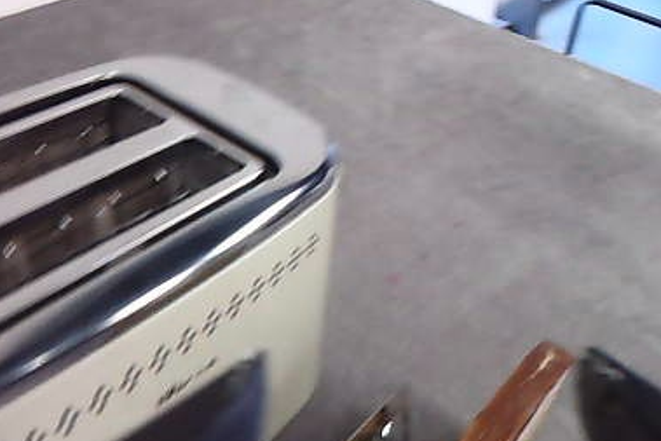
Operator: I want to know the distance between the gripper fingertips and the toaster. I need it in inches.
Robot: 8.2 in
